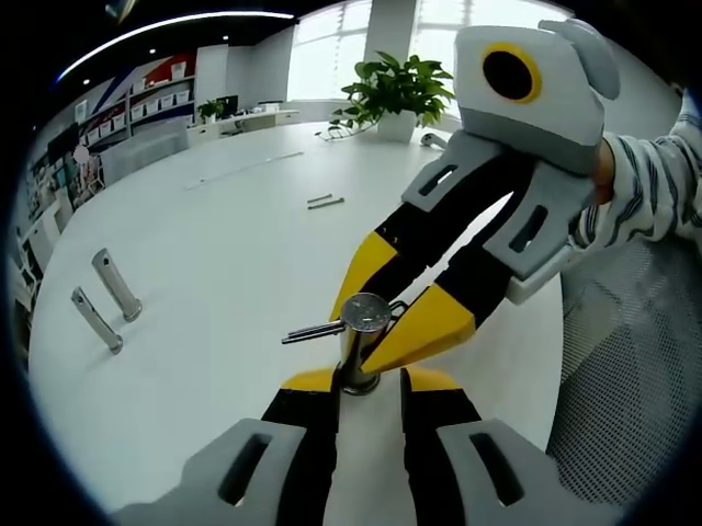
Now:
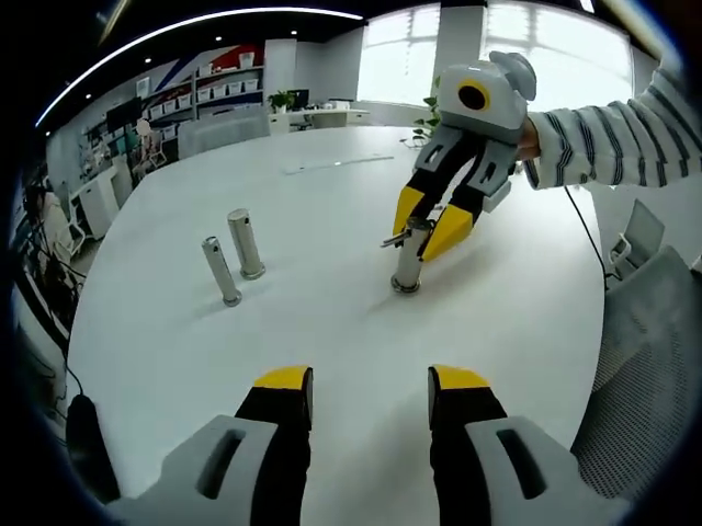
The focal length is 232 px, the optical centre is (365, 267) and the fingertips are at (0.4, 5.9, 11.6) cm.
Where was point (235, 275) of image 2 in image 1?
[114, 320]
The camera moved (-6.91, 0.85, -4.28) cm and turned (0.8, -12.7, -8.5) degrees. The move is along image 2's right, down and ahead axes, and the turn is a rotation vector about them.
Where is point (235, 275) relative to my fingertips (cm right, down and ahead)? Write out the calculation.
In image 1: (114, 320)
Lens distortion: too large to triangulate
Depth by eye ≈ 20.5 cm
Right of the camera ≈ -13.0 cm
Down from the camera ≈ 0.8 cm
Offset = (right, down, depth) - fingertips = (-13.0, 0.8, 20.5) - (0.4, 5.9, 11.6) = (-13.4, -5.1, 8.9) cm
Would the fingertips close on that exact spot? no
